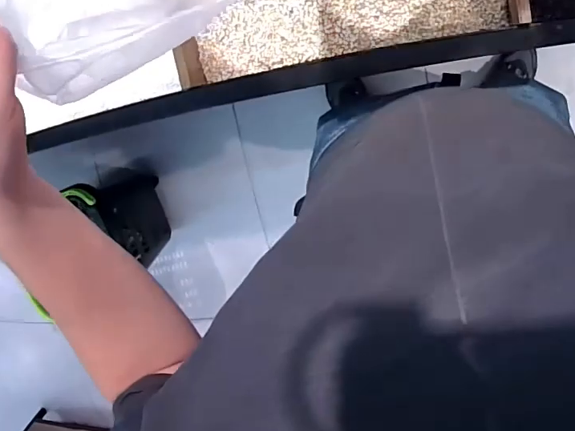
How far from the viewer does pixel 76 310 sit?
1.036ft

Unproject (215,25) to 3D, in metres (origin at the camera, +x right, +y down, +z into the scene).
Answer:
(-0.101, -0.233, 0.593)

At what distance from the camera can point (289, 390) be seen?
215 millimetres

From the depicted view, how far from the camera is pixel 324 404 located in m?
0.203

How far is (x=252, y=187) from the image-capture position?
1.632 metres

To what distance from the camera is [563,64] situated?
131.6 centimetres

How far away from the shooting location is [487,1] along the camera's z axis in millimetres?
510

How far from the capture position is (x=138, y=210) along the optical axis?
1.634 m

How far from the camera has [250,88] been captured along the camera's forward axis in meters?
0.605

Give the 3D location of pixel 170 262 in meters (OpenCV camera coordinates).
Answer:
(-0.456, 0.183, 1.846)

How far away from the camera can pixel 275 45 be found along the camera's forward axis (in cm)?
57.8
